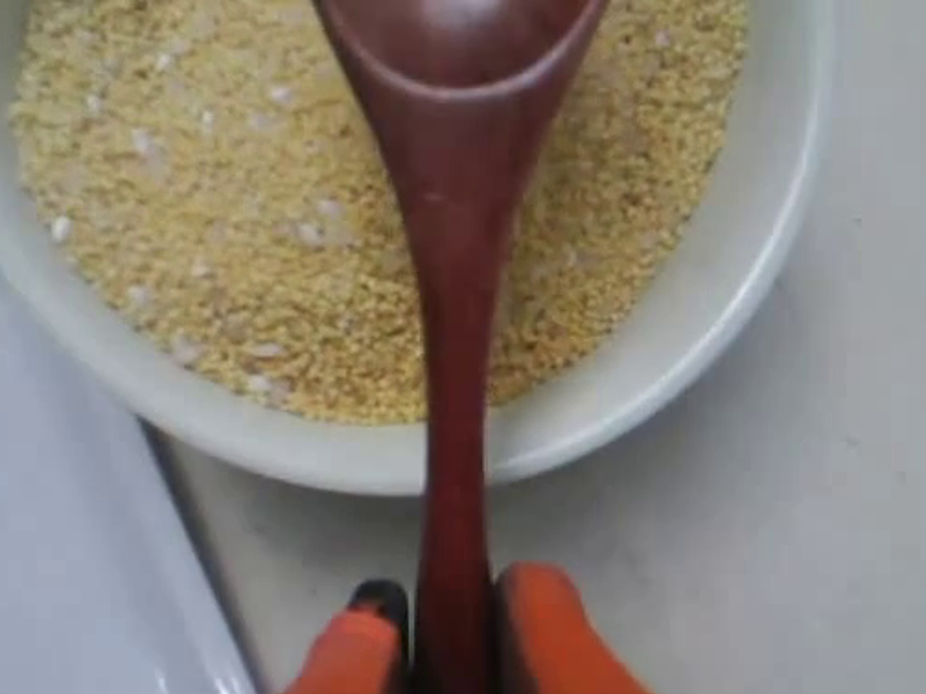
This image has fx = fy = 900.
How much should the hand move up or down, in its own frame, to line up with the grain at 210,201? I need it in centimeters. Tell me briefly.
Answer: The gripper should go 5.4 centimetres up.
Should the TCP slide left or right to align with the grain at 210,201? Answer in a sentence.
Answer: With the gripper as reference, the grain at 210,201 sits to the left.
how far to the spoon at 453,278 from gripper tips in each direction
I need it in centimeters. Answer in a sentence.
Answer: My fingers reach the spoon at 453,278 once I move 0.1 centimetres left, 5.1 centimetres up and 0.2 centimetres forward.
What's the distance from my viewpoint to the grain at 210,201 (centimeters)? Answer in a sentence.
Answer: In camera coordinates, the grain at 210,201 has a depth of 14.1 centimetres.
